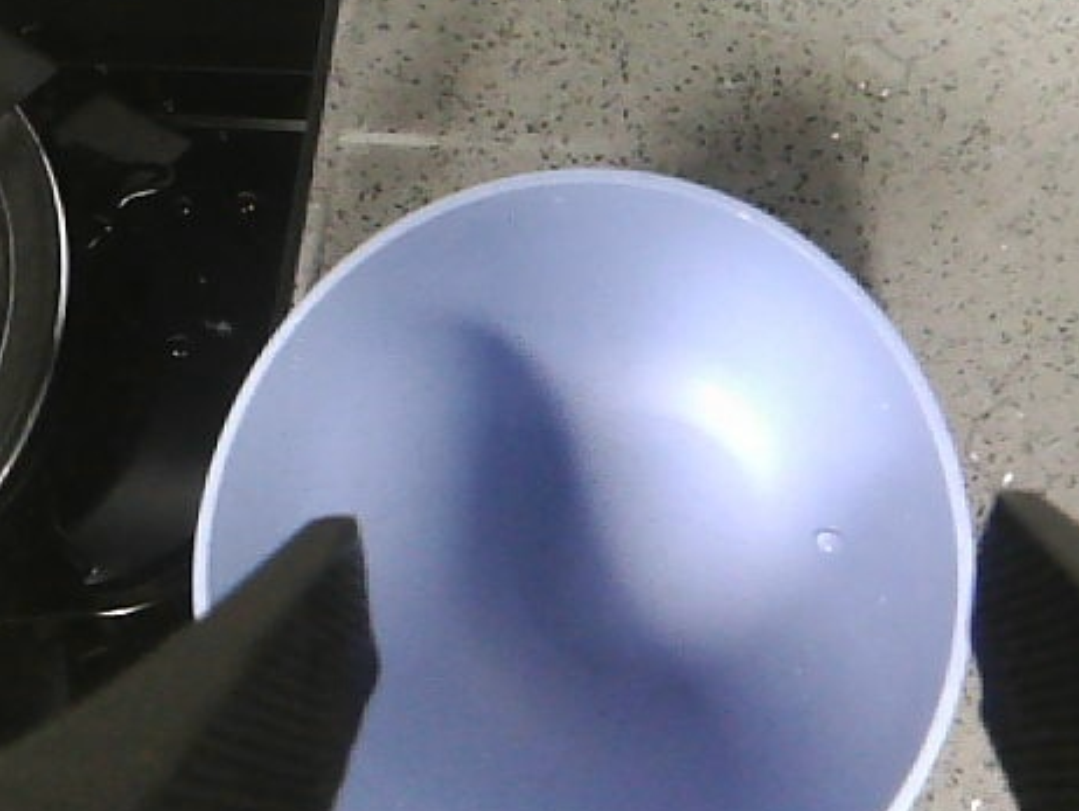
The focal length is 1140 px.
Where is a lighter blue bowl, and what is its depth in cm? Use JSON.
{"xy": [634, 447], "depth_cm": 28.0}
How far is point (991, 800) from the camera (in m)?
0.26
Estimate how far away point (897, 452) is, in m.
0.23
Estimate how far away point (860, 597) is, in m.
0.24
